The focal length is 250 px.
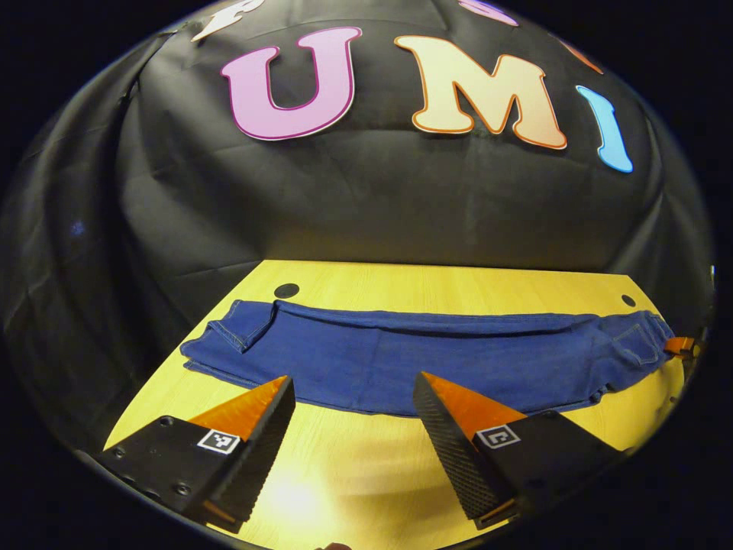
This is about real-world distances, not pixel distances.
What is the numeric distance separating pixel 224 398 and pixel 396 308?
1.092 feet

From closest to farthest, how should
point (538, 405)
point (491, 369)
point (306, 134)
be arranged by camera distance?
1. point (538, 405)
2. point (491, 369)
3. point (306, 134)

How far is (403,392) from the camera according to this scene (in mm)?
271

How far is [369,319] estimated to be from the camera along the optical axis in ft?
1.258

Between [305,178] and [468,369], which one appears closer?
[468,369]

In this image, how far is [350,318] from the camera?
388 mm

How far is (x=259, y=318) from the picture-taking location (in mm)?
395

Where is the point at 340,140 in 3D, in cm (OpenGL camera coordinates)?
(-4.5, 28.7, -39.4)

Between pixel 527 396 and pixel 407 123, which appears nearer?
pixel 527 396

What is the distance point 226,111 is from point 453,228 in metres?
0.583

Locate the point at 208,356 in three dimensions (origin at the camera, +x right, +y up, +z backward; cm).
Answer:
(-25.2, -14.8, -31.1)

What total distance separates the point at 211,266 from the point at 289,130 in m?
0.473

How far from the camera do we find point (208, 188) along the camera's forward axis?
1.567 feet

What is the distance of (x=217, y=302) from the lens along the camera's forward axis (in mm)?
660

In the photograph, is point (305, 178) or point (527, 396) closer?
point (527, 396)

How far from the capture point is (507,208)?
1.424 ft

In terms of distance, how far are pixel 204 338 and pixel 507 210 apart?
0.660 metres

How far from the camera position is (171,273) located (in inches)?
23.32

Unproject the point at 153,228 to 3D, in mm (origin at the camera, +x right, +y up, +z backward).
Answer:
(-643, 165, -517)

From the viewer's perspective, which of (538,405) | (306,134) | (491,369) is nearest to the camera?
(538,405)

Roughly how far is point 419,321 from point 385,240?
0.772 feet

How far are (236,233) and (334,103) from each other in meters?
0.426

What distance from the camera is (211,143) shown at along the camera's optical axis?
0.403 meters
